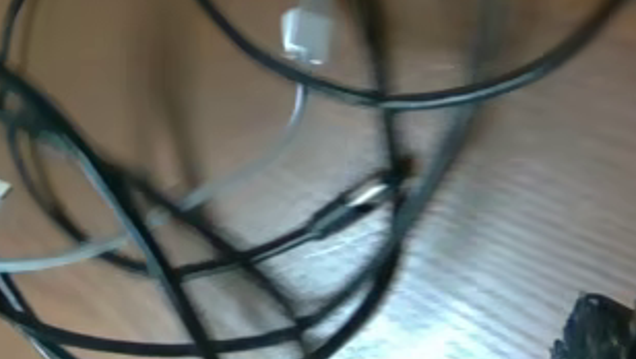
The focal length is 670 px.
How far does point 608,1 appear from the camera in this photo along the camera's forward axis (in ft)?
0.63

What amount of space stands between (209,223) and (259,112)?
4.8cm

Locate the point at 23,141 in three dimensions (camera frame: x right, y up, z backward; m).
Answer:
(-0.135, 0.017, -0.291)

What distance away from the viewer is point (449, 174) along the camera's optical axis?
21.5cm

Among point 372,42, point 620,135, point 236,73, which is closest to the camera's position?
point 620,135

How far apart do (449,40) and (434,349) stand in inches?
3.84

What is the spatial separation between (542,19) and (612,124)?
1.35 inches

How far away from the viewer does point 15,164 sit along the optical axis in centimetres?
29.5

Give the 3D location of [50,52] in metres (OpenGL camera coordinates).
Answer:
(-0.117, 0.056, -0.277)

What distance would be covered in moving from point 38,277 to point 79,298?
0.03 m

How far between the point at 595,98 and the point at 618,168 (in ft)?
0.07

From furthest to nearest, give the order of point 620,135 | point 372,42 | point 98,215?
point 98,215 → point 372,42 → point 620,135

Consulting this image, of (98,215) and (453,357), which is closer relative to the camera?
(453,357)

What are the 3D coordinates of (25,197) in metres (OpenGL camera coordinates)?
(-0.135, -0.009, -0.295)

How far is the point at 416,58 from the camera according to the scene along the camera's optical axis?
8.42 inches

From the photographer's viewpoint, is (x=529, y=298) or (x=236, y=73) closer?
(x=529, y=298)

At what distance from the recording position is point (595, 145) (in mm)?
198

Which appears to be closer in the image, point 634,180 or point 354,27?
point 634,180

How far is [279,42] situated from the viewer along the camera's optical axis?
232 mm

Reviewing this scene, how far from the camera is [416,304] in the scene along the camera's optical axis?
0.23m

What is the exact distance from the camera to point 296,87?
231mm

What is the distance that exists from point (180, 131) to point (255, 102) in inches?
1.38

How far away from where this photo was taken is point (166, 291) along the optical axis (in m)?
0.27
